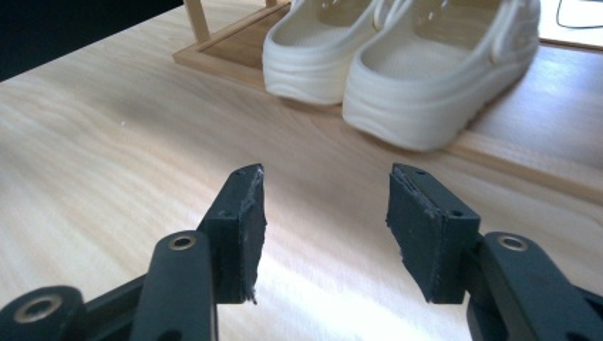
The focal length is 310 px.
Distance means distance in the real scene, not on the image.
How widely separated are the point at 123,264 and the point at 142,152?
0.108 metres

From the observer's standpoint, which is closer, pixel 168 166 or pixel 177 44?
pixel 168 166

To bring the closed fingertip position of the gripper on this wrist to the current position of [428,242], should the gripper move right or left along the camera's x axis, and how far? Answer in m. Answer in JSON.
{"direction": "right", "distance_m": 0.023}

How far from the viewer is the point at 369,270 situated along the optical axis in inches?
6.79

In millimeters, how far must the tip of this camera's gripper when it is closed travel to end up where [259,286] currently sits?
90

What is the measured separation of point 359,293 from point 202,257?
124mm

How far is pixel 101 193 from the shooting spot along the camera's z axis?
0.234 metres

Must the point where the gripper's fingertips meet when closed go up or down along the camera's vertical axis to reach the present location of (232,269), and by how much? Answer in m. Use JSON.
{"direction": "down", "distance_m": 0.017}

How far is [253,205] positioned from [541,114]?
266mm

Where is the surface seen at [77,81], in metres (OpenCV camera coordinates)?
(-0.269, -0.107, 0.370)

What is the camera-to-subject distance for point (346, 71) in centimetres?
24.1

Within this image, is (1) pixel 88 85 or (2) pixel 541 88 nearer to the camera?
(2) pixel 541 88

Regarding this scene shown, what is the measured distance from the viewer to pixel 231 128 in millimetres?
275

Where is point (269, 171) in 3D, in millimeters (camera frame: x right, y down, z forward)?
(-24, 1, 234)

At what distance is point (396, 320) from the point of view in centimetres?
15.3

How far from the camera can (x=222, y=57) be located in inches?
14.38

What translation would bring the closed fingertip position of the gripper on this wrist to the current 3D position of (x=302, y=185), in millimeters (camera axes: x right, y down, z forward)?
(-8, 4, 108)

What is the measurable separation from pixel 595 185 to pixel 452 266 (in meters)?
0.183

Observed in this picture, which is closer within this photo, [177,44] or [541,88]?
[541,88]

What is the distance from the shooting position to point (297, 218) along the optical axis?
0.202 meters

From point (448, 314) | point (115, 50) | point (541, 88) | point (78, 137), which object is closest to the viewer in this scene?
point (448, 314)

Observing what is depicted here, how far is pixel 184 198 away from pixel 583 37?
1.368 ft

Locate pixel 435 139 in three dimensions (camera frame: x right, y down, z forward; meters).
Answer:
(0.095, -0.021, 0.217)

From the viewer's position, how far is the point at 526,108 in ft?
0.820

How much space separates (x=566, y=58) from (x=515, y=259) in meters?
0.339

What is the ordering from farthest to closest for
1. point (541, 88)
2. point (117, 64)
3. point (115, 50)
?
point (115, 50) → point (117, 64) → point (541, 88)

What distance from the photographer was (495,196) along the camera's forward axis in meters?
0.198
